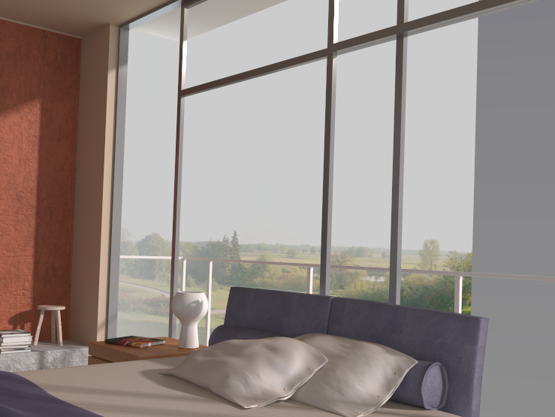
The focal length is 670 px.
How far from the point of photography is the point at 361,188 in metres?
23.1

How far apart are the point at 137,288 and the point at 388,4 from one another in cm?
1312

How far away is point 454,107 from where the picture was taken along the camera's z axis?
76.5ft

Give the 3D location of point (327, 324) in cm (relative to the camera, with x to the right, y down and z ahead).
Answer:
(25, 58, 329)

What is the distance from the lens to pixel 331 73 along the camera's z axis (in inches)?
157

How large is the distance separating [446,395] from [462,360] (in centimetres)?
16

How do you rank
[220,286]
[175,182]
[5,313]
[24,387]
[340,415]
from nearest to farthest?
[340,415]
[24,387]
[175,182]
[5,313]
[220,286]

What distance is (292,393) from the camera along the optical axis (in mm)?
2681

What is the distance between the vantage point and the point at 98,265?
5.92 meters

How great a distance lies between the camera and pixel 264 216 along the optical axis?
22916mm

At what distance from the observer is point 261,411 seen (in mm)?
2501

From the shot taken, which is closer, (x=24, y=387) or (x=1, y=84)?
(x=24, y=387)

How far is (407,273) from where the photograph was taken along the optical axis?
22.9 m

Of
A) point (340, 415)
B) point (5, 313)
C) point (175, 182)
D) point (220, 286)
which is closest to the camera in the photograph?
point (340, 415)

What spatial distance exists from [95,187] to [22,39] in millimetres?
1486

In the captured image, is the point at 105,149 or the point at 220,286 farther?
the point at 220,286

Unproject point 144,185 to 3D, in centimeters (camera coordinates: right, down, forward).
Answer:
(-455, -77, 2287)

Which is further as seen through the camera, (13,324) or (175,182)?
(13,324)

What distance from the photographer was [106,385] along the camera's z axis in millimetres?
2871

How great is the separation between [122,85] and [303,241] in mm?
17132

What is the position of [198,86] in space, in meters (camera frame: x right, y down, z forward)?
(-0.60, -0.93, 5.14)

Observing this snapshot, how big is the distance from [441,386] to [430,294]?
2089cm

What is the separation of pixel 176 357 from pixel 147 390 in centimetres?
88
